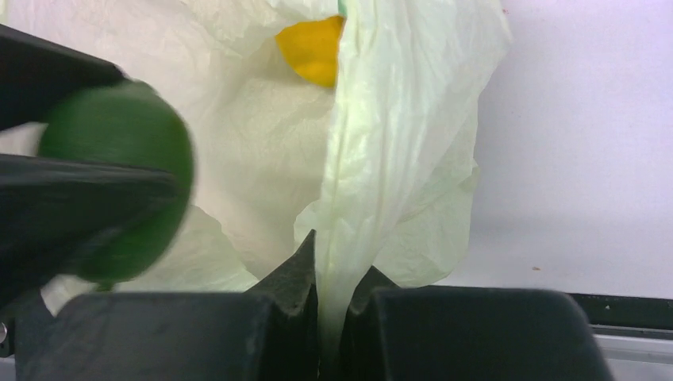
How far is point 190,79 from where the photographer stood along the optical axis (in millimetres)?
335

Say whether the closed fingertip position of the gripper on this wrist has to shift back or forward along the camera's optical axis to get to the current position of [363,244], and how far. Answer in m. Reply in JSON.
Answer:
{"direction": "back", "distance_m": 0.053}

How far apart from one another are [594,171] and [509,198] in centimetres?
6.5

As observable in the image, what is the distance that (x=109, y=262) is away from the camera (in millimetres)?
124

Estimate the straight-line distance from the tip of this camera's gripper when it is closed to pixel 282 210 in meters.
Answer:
0.182

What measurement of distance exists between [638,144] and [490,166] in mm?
106

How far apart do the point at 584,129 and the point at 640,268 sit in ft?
0.377

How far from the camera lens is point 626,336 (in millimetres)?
267

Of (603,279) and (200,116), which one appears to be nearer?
(603,279)

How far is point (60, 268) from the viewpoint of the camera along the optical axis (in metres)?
0.113

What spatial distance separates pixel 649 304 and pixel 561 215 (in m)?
0.093

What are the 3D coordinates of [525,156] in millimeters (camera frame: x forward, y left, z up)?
(276, -155, 27)

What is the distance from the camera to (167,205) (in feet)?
0.434

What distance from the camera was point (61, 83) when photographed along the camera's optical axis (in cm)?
14.2

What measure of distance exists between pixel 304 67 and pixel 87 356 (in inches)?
10.63

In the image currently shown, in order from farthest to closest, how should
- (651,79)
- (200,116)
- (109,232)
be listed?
(200,116) → (651,79) → (109,232)

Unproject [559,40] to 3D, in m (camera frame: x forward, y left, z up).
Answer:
(0.265, -0.176, 0.116)

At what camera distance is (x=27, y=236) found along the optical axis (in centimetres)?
9.8

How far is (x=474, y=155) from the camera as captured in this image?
11.21 inches

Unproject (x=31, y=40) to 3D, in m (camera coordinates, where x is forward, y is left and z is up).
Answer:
(0.129, 0.115, 0.056)

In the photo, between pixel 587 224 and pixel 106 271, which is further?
pixel 587 224

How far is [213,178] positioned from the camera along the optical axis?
1.120 ft

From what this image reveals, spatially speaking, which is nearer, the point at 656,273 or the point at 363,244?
the point at 363,244

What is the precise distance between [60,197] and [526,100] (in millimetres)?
301

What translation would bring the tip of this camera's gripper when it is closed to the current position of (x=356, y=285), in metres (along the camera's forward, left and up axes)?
(-0.064, -0.009, -0.005)

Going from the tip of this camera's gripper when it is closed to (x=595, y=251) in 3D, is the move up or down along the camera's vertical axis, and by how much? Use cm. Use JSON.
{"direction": "down", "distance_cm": 3.0}

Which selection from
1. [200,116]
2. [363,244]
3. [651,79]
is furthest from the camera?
[200,116]
